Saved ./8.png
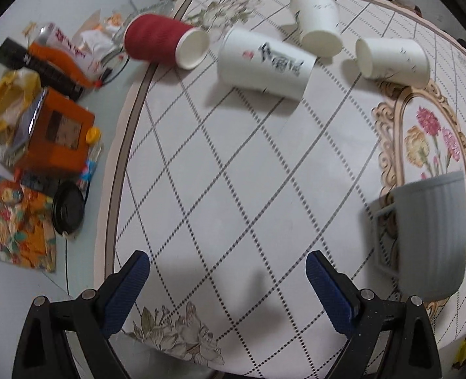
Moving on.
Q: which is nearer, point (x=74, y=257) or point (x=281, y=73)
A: point (x=281, y=73)
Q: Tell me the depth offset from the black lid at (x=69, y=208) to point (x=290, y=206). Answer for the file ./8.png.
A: -6.7 centimeters
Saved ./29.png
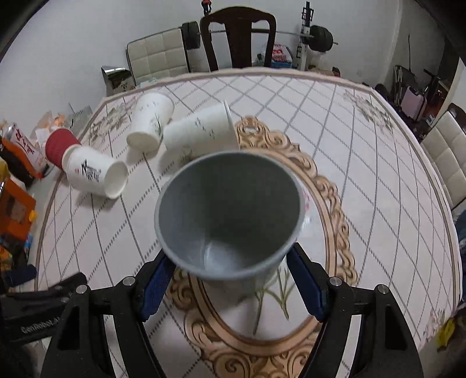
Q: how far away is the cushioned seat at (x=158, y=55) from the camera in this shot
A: 81.4 centimeters
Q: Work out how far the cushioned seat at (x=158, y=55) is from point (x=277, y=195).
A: 125.6 centimeters
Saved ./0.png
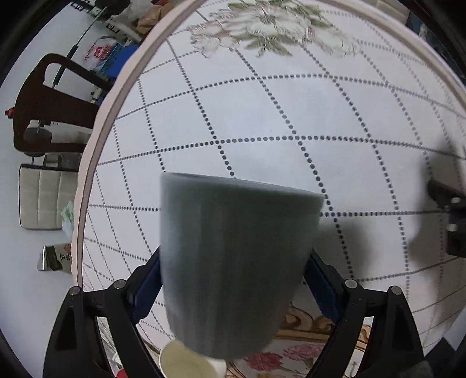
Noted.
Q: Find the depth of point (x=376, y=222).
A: 10.9 centimeters
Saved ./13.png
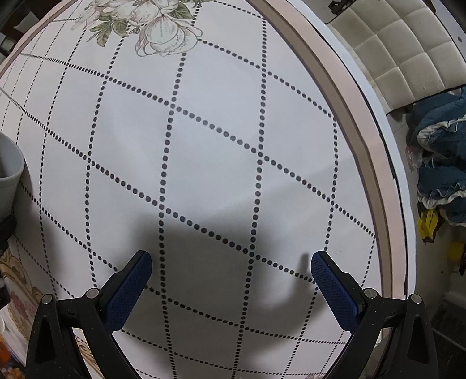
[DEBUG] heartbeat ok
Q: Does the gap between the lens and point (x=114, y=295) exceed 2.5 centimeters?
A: yes
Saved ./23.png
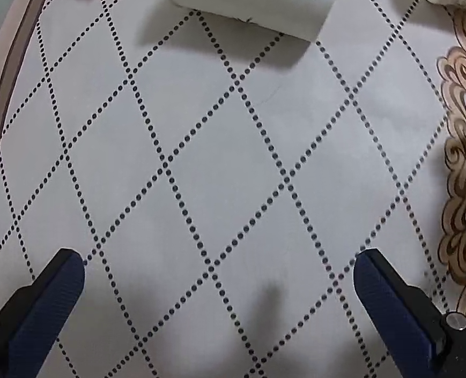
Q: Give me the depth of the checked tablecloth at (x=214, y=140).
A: 18.3 centimeters
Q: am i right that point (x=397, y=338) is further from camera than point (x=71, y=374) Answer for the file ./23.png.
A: no
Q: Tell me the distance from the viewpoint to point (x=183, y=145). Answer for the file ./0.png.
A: 15.4 centimeters
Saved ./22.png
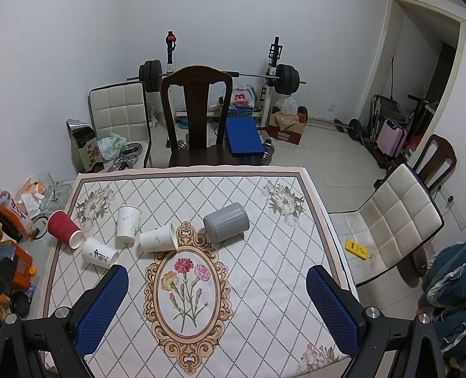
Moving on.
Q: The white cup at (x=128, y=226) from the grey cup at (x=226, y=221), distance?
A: 26.4 centimeters
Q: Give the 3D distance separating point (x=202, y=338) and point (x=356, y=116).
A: 329.5 centimeters
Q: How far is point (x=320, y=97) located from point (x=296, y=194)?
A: 230.8 centimeters
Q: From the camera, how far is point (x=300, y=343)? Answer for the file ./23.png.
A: 16.6 centimeters
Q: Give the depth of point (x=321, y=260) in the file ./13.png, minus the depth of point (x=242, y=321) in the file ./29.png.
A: -5.0 centimeters
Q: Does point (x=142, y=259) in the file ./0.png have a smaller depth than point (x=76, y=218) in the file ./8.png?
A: yes
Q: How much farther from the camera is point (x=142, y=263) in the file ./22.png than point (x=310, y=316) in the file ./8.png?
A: 34.3 centimeters
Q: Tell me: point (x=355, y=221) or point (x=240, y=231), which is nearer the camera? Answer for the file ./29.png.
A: point (x=240, y=231)
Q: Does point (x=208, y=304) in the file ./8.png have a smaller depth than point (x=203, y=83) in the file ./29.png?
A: yes
